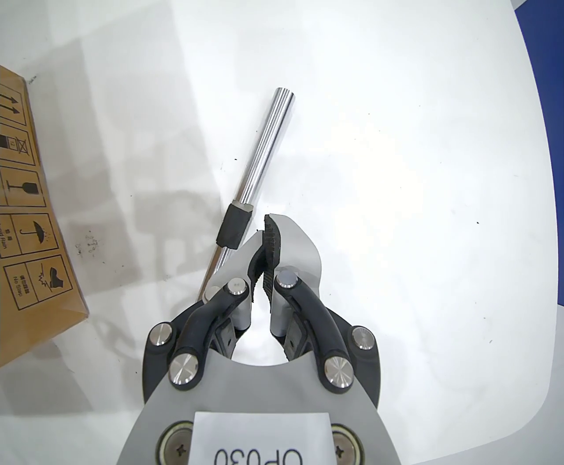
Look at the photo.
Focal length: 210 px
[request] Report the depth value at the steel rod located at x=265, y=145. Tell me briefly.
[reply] The steel rod located at x=265, y=145 has a depth from the camera of 15.3 cm.
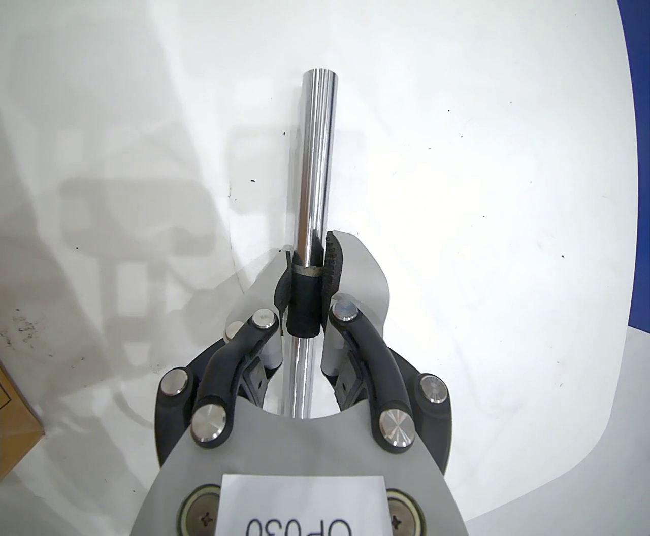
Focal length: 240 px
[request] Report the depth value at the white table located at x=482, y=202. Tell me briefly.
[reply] The white table located at x=482, y=202 has a depth from the camera of 13.5 cm.
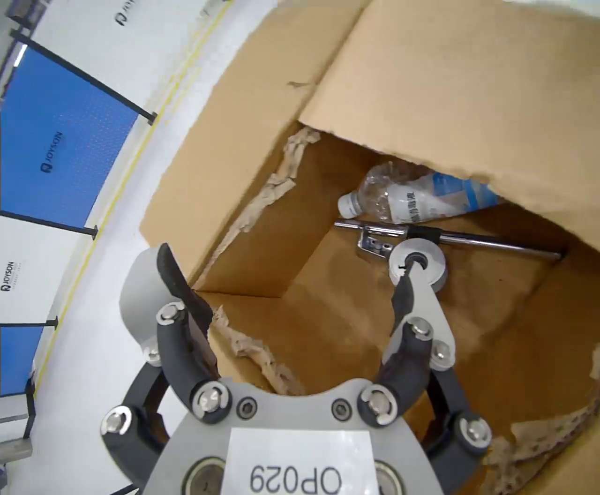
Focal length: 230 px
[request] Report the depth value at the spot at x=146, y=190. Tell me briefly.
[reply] The spot at x=146, y=190 has a depth from the camera of 198.2 cm.
